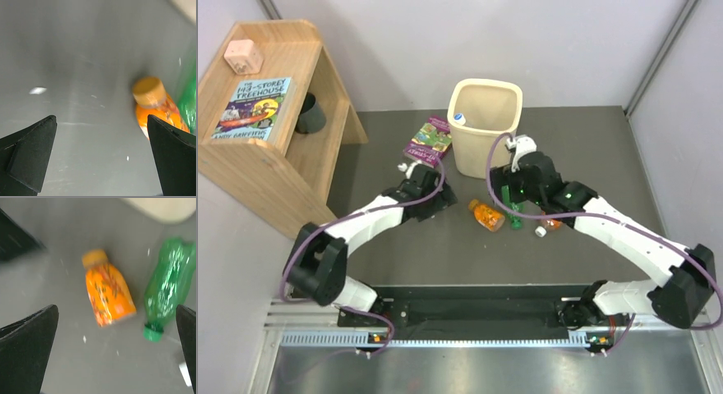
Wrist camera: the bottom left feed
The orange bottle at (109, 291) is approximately 2 inches in width.
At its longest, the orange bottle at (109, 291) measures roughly 5 inches.
